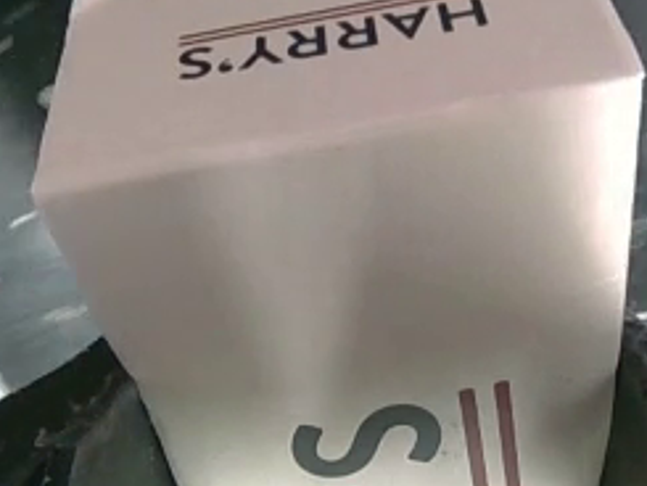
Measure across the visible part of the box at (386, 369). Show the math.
Actual size ~ 5.3 cm
Edge pixels: (125, 369), (613, 369)
Apparent size = 613 - 125 = 488 px
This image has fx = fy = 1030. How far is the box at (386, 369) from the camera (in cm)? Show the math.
Depth = focal length * actual size / apparent size = 1030 * 5.3 / 488 = 11.2 cm
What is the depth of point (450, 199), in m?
0.10
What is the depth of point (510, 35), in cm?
9.8
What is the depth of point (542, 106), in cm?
9.1
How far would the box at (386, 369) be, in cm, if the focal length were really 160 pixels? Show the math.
Depth = focal length * actual size / apparent size = 160 * 5.3 / 488 = 1.7 cm
